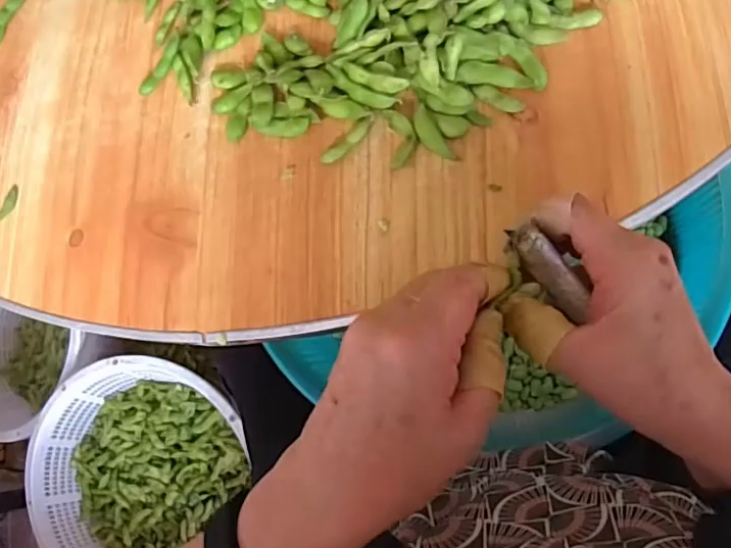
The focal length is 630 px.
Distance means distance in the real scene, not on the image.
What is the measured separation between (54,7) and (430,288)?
41.2cm

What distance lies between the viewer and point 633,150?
1.104 feet

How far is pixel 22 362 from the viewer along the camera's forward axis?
1148mm

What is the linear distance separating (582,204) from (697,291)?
0.263 m

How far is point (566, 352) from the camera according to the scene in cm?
25.1

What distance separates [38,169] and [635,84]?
412 millimetres

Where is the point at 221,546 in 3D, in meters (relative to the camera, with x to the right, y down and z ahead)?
(-0.063, 0.122, 0.257)

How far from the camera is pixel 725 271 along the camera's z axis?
432mm

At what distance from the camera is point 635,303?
243 mm

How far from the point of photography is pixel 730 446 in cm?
23.0

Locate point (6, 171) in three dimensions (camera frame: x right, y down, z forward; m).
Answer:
(-0.276, -0.080, 0.425)

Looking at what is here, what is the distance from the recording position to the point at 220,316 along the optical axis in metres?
0.364

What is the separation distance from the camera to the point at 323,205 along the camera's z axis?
0.367m

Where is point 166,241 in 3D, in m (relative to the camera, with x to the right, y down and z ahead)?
(-0.124, -0.020, 0.380)

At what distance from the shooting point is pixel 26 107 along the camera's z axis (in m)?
0.432
